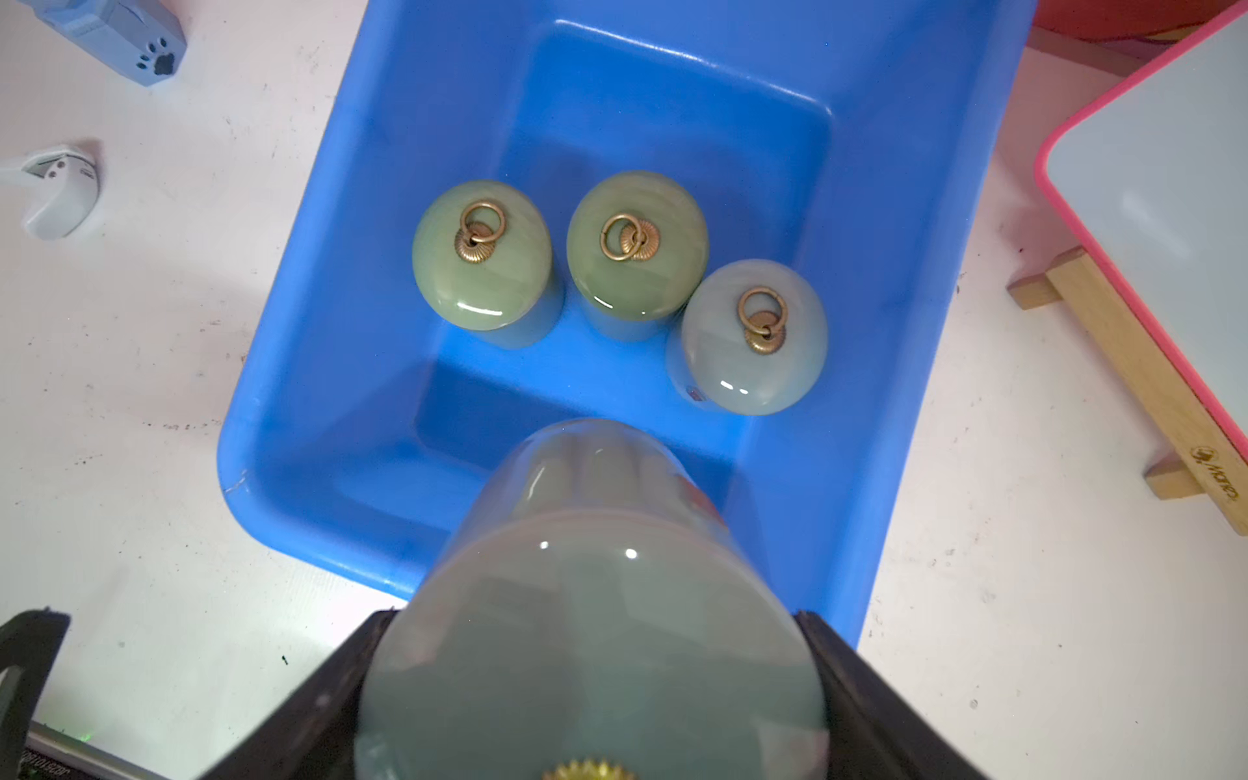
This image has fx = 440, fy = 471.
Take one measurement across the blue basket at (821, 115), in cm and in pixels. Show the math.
Physical span ≈ 31.1 cm
Edges: (308, 184), (933, 358)
Apparent span = sqrt((933 - 308)^2 + (358 - 184)^2) = 649 px
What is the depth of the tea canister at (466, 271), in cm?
24.2
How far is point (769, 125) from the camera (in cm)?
33.0
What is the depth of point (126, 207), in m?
0.334
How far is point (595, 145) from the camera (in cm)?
33.2
